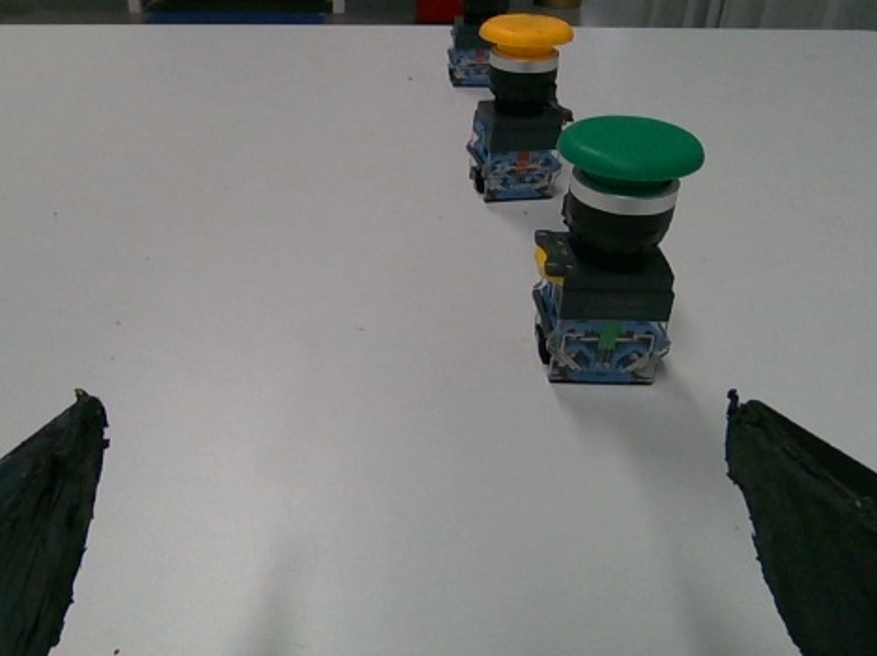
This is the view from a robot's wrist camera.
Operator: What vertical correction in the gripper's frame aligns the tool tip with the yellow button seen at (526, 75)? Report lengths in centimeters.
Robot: Down 2.2 cm
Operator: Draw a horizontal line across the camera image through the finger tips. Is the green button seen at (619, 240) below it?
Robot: No
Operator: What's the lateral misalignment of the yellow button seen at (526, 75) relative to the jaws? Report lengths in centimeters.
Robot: Right 6.8 cm
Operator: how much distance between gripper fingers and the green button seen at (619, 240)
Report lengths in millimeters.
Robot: 130 mm
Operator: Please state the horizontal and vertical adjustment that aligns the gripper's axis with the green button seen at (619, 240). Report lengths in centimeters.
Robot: Right 6.9 cm; down 3.1 cm
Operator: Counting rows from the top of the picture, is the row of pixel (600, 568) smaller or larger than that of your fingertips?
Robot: Larger
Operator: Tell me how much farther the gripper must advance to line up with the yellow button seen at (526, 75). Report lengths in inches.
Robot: 9.1 in
